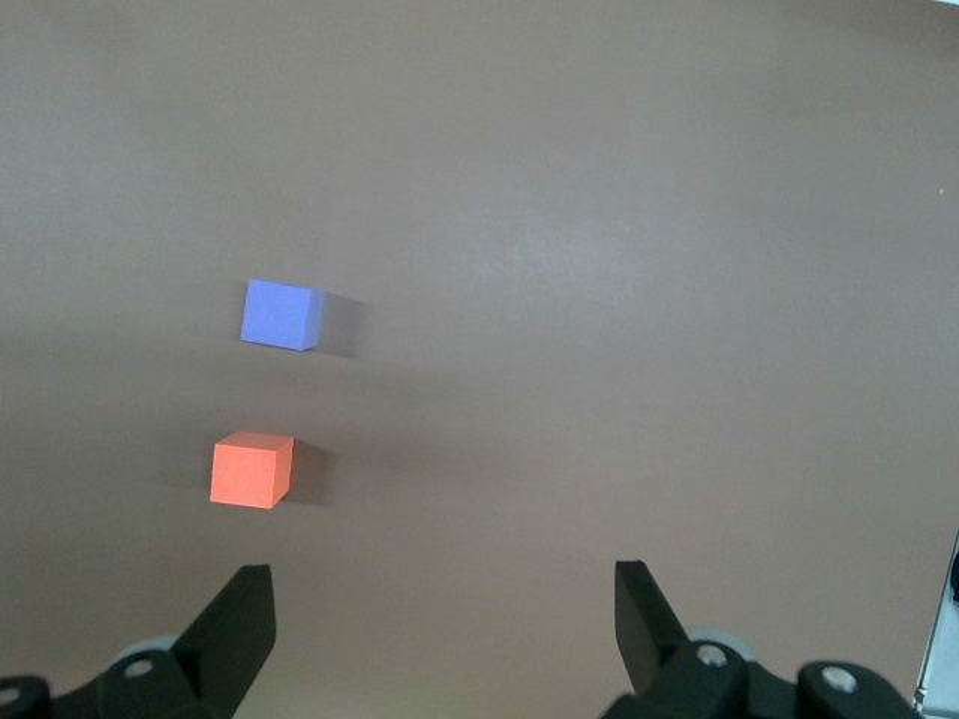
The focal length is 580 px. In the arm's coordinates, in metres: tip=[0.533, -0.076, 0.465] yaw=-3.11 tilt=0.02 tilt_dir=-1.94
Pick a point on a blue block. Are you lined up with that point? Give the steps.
Blue block: pixel (285, 313)
Spot straight below the gripper: (465, 376)
Gap right in the image ≈ -0.172 m
Gap up in the image ≈ 0.071 m
Image right, in the arm's axes = (cos(yaw), sin(yaw)) = (cos(-3.11), sin(-3.11)) = (-1.000, -0.032)
Image up, in the arm's axes = (-sin(yaw), cos(yaw)) = (0.032, -1.000)
Move = gap right × image right + gap up × image up = -0.172 × (-1.000, -0.032) + 0.071 × (0.032, -1.000) = (0.174, -0.065) m
Target = tip + move = (0.533, -0.076) + (0.174, -0.065) = (0.707, -0.141) m
Distance to move = √(0.174² + (-0.065)²) = 0.186 m
Lined up (within 0.02 m)? 0.186 ≥ 0.02, so no
